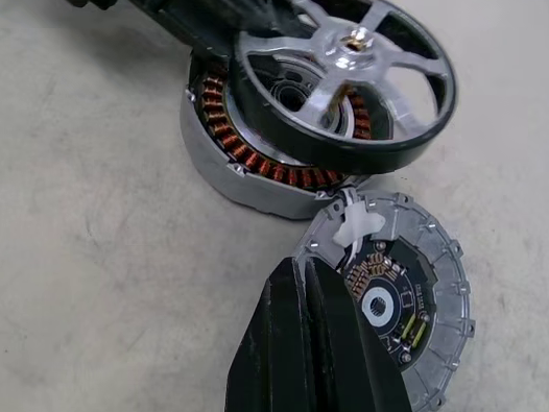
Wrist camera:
Tell me the distance from the viewpoint to the spoked rotor at column 349, row 70. Use cm.
Answer: 14.3 centimeters.
Can you tell how far the lid at column 411, row 294 is from the camera, in cm?
Answer: 15.3 centimeters.
the camera and the motor housing at column 241, row 161 less than 30 centimeters apart? Answer yes or no.
Answer: Yes.
